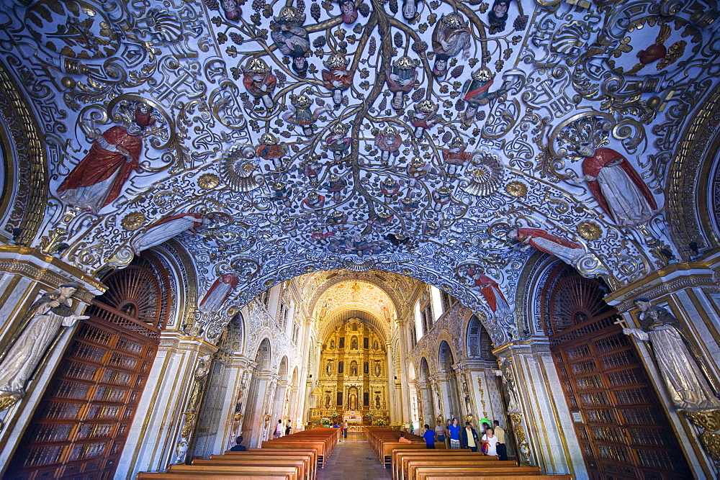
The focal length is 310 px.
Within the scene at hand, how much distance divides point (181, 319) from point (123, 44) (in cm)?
521

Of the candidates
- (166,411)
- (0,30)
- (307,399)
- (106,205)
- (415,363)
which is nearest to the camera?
(0,30)

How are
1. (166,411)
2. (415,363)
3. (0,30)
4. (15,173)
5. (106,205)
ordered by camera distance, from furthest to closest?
(415,363) > (166,411) > (106,205) > (15,173) > (0,30)

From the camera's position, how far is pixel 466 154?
488cm

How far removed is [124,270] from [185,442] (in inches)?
144

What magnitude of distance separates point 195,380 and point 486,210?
6992 millimetres

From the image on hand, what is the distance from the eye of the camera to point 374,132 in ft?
15.4

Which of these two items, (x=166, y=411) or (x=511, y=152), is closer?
(x=511, y=152)

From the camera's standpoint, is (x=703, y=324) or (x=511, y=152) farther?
(x=511, y=152)

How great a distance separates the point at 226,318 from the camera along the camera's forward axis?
7.63 m

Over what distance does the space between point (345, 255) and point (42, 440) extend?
596cm

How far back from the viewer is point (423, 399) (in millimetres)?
14133

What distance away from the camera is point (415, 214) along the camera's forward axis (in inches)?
251

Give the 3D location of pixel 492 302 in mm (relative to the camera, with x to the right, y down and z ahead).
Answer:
(3247, 1539, 7641)

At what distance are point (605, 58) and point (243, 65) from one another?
13.7 ft

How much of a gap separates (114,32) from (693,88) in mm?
6392

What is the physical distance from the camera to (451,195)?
569cm

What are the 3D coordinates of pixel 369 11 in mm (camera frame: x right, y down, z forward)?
(105, -2462, 3344)

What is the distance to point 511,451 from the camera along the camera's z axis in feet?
28.2

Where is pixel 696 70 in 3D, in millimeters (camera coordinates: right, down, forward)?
(3692, -1856, 3410)

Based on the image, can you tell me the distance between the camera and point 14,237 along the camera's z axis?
3.72 meters

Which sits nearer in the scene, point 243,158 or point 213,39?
point 213,39

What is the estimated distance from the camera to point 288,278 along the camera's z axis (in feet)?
27.8
